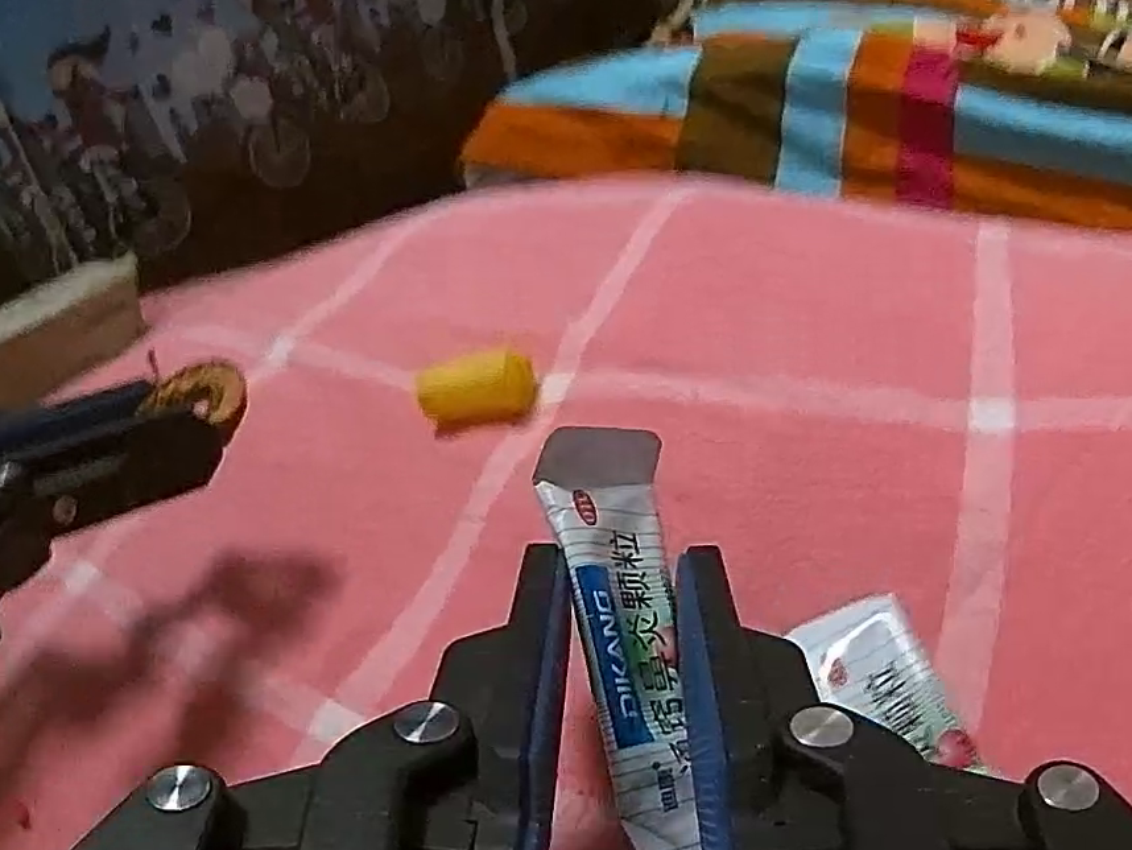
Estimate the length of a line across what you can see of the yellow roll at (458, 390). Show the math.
Actual span ≈ 3.3 cm
Opposite edges: (415, 397), (537, 380)
Span in the image = √((537 − 415)² + (397 − 380)²) = 123 px
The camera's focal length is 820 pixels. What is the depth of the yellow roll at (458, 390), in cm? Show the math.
Distance = focal length × actual span / span in the image = 820 × 3.3 / 123 = 22.0 cm
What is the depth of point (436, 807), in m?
0.070
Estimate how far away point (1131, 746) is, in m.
0.099
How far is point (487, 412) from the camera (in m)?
0.204
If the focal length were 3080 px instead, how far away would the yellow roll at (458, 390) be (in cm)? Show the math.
Distance = focal length × actual span / span in the image = 3080 × 3.3 / 123 = 82.6 cm
